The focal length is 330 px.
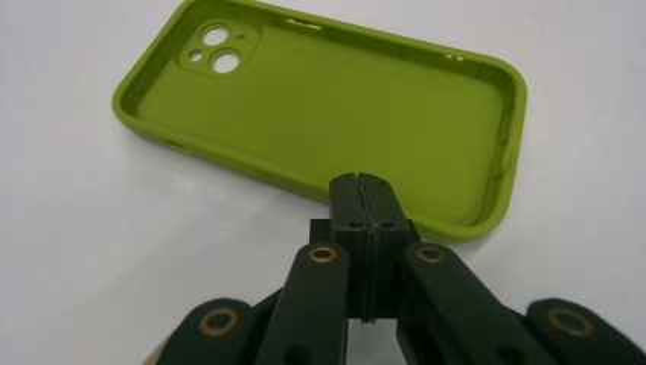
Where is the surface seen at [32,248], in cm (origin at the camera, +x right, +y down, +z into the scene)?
(-10.7, 2.5, 12.1)

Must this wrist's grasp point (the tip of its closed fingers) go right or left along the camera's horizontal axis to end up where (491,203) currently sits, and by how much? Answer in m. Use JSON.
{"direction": "right", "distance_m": 0.048}

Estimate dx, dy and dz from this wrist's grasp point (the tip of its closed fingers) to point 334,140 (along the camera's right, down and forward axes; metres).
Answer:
(-0.006, -0.022, 0.008)

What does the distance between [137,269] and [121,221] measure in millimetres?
21

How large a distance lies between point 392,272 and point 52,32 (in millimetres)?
203

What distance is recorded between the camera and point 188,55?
0.150 m

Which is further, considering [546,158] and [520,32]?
[520,32]

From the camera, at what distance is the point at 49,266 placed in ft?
0.388

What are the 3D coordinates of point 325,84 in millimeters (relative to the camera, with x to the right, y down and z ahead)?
(1, -40, 134)

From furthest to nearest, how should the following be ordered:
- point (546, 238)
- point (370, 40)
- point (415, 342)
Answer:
point (370, 40) > point (546, 238) > point (415, 342)

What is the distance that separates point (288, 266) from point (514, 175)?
0.085 m

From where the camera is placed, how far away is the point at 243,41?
0.497ft

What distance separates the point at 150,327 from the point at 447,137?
0.124m

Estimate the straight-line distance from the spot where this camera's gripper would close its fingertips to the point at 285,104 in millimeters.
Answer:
48

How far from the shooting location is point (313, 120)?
12.5 cm

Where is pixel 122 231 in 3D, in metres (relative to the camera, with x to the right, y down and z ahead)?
(-0.074, 0.019, 0.122)

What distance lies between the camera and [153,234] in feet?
0.395

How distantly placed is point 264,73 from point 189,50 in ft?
0.134

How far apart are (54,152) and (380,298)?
0.146 metres

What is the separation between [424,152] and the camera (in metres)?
0.115

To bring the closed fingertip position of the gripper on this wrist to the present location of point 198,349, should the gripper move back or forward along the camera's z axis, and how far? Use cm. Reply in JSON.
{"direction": "back", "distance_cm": 6.3}

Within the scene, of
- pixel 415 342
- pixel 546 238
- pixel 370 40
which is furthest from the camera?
pixel 370 40

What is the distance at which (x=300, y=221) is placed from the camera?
11.9 centimetres

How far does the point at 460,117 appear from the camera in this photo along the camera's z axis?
13.2 cm

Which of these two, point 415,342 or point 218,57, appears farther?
point 218,57

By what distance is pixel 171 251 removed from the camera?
11.8 centimetres

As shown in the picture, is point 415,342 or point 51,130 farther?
point 51,130
